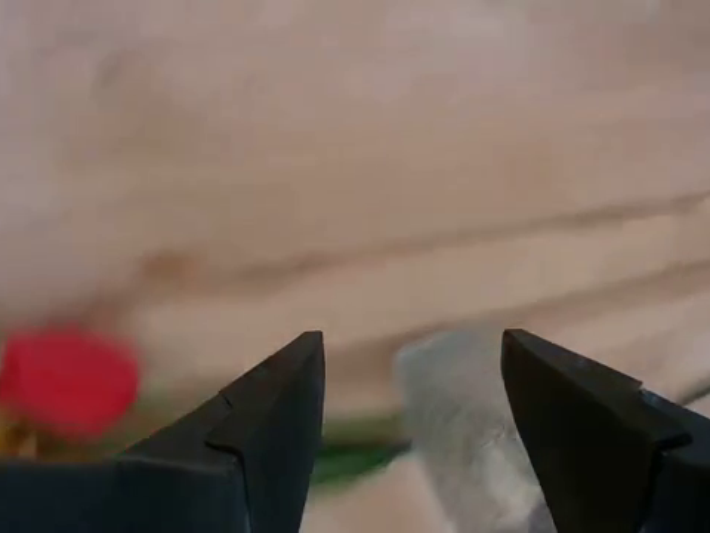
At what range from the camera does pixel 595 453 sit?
0.068 m

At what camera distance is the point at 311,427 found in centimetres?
9.3

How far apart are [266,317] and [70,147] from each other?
0.332 feet

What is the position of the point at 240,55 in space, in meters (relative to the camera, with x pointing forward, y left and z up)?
(0.185, 0.044, 0.081)

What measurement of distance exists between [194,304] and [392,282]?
92 mm

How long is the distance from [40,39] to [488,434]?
0.941ft

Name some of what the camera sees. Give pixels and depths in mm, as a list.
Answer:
- red bloom [68,376]: 184 mm

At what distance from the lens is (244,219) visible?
20.3 centimetres

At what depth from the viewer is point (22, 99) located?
0.166 meters

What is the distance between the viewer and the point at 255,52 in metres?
0.187

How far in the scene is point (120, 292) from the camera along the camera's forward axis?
0.194 metres

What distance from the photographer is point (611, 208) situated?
273 mm

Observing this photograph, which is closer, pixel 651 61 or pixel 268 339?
pixel 268 339

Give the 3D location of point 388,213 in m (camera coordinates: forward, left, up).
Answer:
(0.225, -0.016, 0.025)

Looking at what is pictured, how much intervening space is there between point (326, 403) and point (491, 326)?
100 mm

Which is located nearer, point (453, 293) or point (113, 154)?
point (113, 154)

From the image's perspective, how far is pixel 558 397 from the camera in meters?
0.079

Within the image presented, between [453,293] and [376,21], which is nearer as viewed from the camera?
[376,21]
